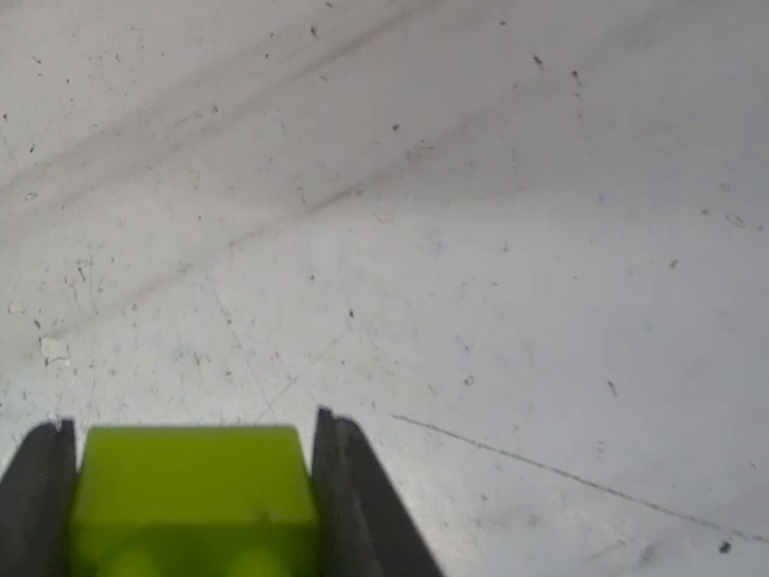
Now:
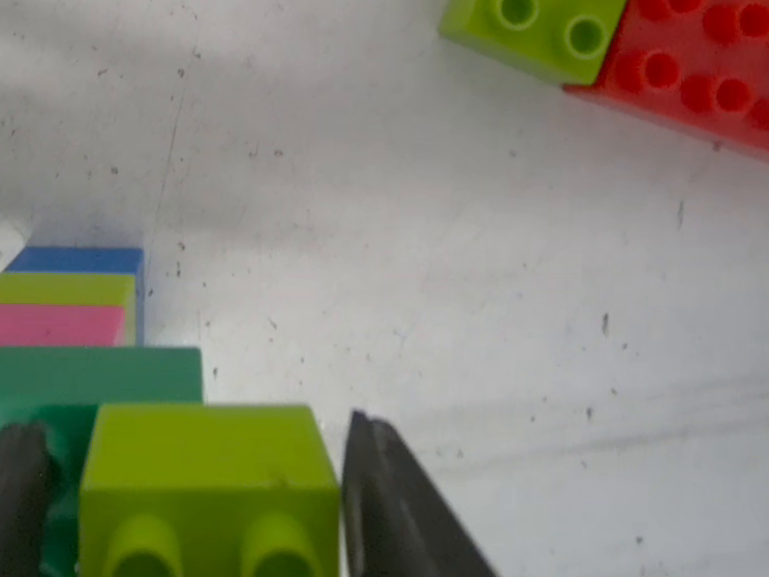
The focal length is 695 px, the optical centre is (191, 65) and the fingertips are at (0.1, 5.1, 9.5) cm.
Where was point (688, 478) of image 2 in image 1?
[421, 55]
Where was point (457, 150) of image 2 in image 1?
out of view
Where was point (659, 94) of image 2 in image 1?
out of view
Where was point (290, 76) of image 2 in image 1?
out of view
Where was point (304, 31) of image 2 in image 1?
out of view
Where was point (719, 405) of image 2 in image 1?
out of view
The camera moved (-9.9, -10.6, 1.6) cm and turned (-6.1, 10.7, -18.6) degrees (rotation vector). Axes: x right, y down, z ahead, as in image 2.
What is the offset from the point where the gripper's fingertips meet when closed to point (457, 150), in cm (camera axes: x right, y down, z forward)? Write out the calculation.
Match in image 1: out of view, so can't triangulate
Estimated depth ≈ 17.8 cm
Right of the camera ≈ 6.8 cm
Down from the camera ≈ 2.0 cm
From the fingertips = (right, down, depth) - fingertips = (6.8, 2.0, 17.8) - (0.1, 5.1, 9.5) = (6.7, -3.1, 8.3) cm
If I closed now, would that point be between the fingertips? no
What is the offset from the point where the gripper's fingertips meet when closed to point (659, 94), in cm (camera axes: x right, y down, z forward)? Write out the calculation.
Match in image 1: out of view, so can't triangulate
Estimated depth ≈ 15.7 cm
Right of the camera = (x - centre x) · depth / focal length = (659 - 191) · 15.7 / 695 = 10.6 cm
Down from the camera = (y - centre y) · depth / focal length = (94 - 65) · 15.7 / 695 = 0.7 cm
From the fingertips = (right, down, depth) - fingertips = (10.6, 0.7, 15.7) - (0.1, 5.1, 9.5) = (10.5, -4.4, 6.2) cm
If I closed now, would that point be between the fingertips? no
